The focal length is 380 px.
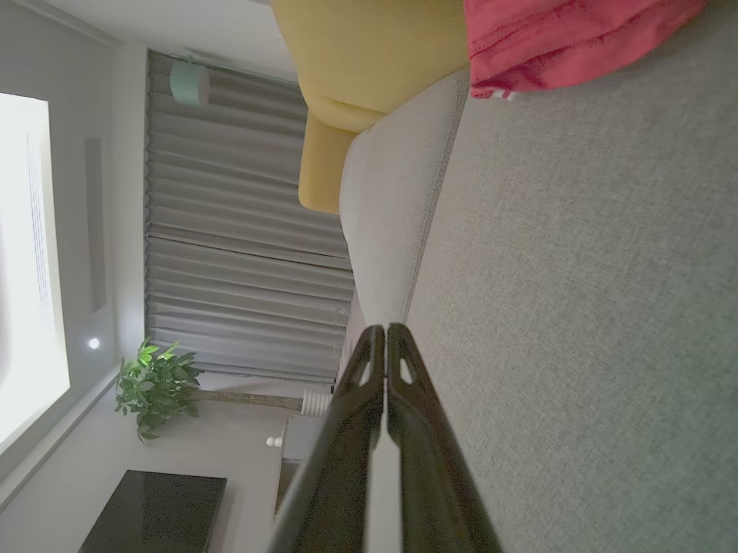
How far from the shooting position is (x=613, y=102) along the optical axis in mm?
166

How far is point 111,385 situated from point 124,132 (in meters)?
2.302

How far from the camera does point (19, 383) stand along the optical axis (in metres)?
2.754

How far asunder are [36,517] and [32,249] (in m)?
1.779

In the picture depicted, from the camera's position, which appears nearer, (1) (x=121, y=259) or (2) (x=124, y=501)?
(2) (x=124, y=501)

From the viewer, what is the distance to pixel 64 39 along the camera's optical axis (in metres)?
2.566

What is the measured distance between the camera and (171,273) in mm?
3697

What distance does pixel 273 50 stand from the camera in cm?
230.2

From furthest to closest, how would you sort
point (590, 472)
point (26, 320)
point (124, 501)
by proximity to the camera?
point (26, 320)
point (124, 501)
point (590, 472)

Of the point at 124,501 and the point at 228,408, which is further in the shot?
the point at 228,408

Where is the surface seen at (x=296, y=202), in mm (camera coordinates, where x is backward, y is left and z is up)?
(-3616, 670, 684)

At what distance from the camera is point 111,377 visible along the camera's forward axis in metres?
3.640

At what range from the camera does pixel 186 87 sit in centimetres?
278.6

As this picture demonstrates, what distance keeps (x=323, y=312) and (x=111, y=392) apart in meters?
2.095

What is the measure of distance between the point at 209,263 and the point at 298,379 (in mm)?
1540

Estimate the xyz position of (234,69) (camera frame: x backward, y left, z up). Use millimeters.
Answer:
(-3260, 1102, 1695)

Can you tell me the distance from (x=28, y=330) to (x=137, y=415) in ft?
3.324

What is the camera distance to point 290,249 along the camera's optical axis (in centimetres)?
373.6

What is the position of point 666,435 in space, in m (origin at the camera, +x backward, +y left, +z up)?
(-0.118, -0.100, -0.053)

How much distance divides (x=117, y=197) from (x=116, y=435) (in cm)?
202.4

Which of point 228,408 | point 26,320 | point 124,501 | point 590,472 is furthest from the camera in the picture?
point 228,408

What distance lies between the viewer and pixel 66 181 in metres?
2.827
